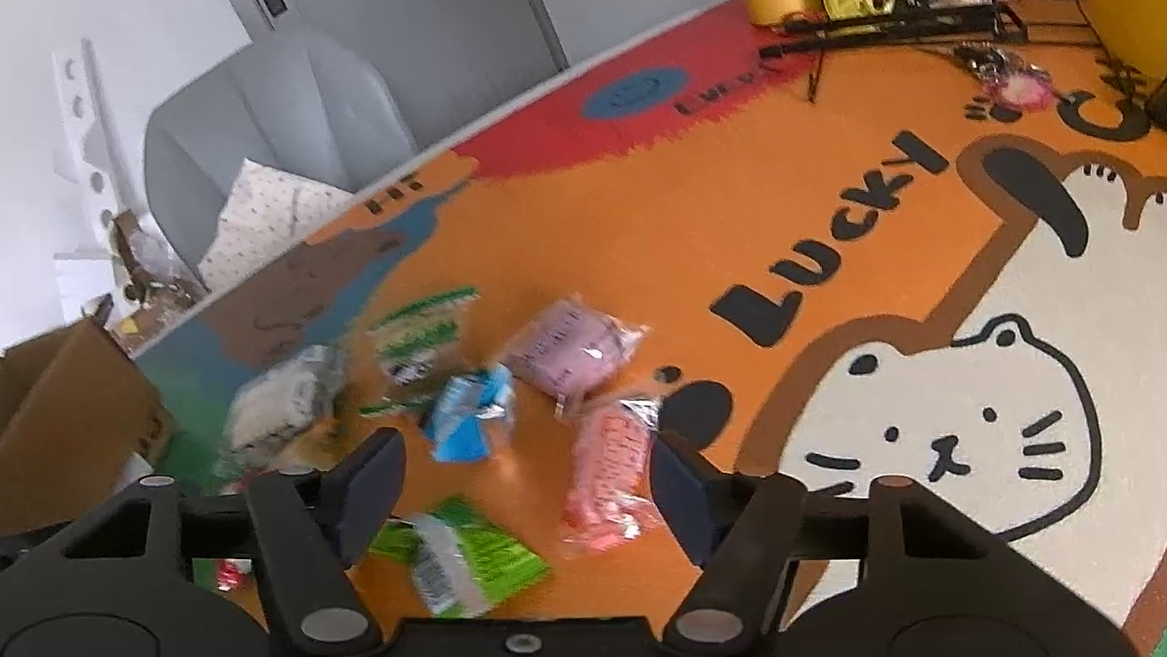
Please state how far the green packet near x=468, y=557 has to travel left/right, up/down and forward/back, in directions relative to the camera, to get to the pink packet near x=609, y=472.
46 millimeters to the right / 28 millimeters up / 6 millimeters forward
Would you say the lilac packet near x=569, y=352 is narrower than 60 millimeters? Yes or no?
yes
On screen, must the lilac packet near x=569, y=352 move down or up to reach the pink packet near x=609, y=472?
down
